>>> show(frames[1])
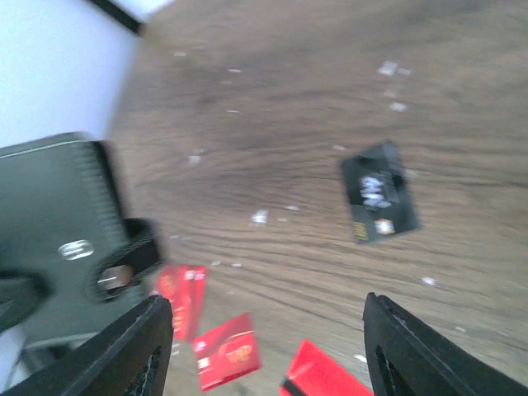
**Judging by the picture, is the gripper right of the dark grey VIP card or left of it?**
left

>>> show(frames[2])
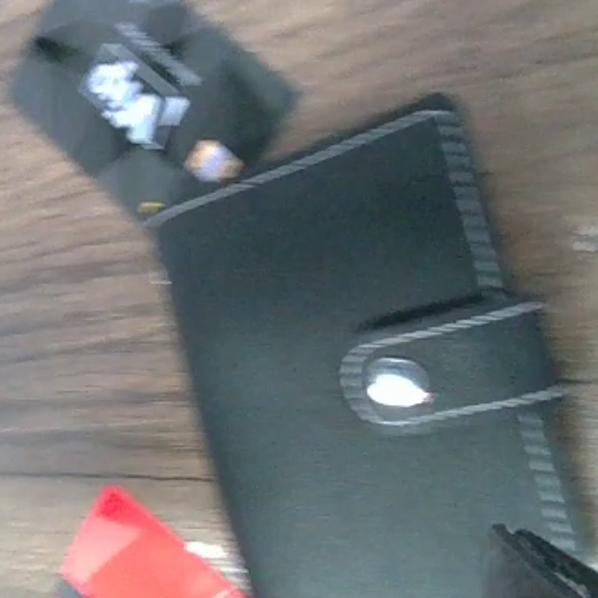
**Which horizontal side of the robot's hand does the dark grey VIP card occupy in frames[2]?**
left

